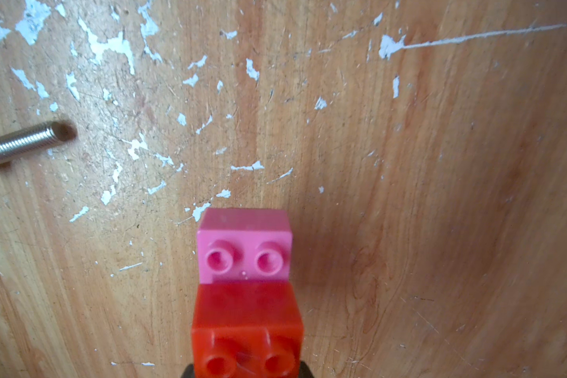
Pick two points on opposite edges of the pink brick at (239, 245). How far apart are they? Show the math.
Real span ≈ 2.9 cm
Edge pixels: (197, 245), (291, 245)
Apparent span = 291 - 197 = 94 px
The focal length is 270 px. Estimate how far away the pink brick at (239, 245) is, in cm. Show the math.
Distance = focal length · real span / apparent span = 270 · 2.9 / 94 = 8.3 cm
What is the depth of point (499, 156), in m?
0.17
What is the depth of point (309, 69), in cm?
15.3
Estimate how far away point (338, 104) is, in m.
0.16
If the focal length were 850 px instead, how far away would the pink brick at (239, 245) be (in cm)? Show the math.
Distance = focal length · real span / apparent span = 850 · 2.9 / 94 = 26.2 cm
